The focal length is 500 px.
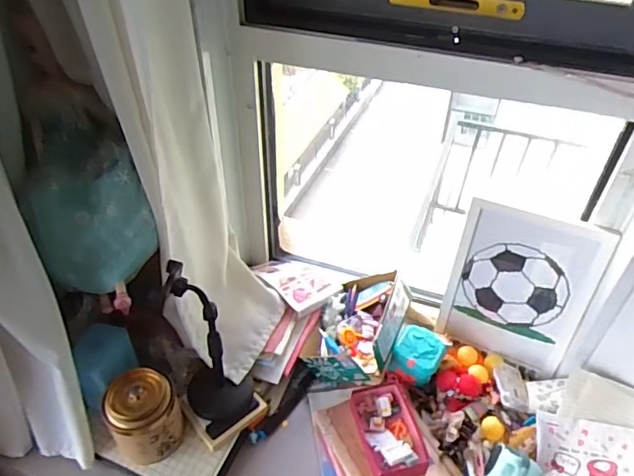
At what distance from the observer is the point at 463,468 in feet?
2.628

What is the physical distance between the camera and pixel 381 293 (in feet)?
3.244

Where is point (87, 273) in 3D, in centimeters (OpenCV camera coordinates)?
(-34.8, 5.4, 75.2)

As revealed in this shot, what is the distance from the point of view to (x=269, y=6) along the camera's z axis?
30.64 inches

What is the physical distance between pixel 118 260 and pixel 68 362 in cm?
15.9

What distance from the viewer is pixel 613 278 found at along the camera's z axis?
0.794 m

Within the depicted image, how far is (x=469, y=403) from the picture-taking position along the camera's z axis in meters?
0.884

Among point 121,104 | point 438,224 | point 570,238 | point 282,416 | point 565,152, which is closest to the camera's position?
point 121,104

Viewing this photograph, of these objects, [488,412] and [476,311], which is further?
[476,311]

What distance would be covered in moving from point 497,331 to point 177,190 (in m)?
0.650

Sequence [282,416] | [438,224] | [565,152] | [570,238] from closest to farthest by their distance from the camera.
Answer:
[570,238], [282,416], [565,152], [438,224]

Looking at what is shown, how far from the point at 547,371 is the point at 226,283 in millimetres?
618

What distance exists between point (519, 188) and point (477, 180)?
18.1 centimetres

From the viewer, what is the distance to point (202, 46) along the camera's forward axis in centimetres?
73.6

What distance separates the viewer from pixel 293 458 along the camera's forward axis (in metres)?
0.881

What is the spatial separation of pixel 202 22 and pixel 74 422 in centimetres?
64.0

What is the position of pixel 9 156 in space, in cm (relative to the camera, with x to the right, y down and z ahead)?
(-41.2, -10.9, 66.0)

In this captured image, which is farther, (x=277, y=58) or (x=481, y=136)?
(x=481, y=136)

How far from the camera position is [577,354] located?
88.3 centimetres

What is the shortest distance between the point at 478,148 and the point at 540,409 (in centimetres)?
159.6

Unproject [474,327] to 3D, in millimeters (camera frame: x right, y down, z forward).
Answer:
(309, 175, 977)

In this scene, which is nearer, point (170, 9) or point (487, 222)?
point (170, 9)

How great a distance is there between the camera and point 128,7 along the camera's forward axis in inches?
22.57
